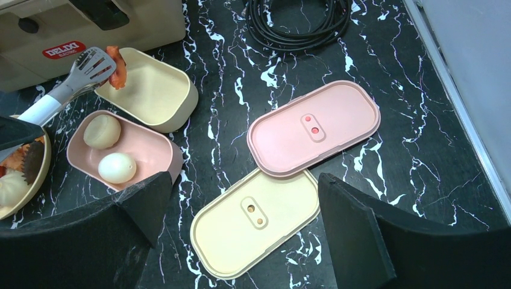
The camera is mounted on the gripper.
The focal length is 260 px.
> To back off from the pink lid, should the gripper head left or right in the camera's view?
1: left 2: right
1
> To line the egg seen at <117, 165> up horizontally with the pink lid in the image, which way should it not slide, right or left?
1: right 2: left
2
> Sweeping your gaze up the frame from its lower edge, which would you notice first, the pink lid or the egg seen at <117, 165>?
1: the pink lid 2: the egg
2
